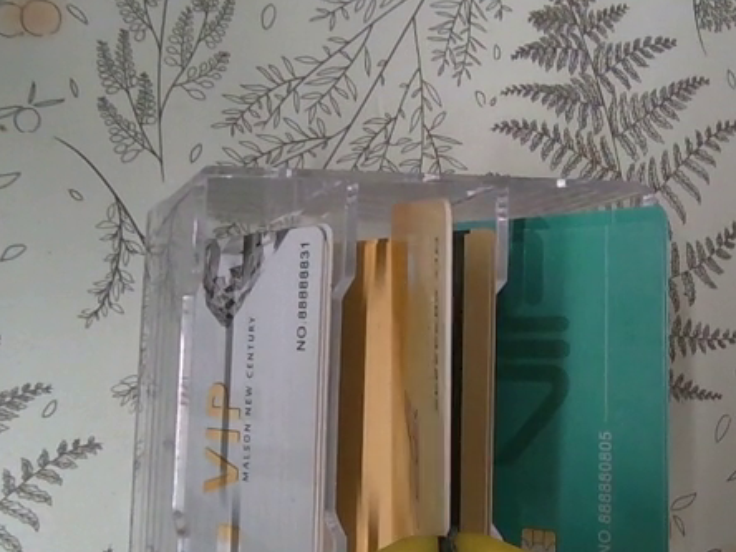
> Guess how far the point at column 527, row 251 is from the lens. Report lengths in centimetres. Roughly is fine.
~15 centimetres.
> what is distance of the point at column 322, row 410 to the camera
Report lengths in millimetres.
~140 millimetres.
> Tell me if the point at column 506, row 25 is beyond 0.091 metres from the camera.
Yes.
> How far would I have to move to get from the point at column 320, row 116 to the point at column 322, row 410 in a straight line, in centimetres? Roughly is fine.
~10 centimetres.
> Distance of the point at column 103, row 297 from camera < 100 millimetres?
No.
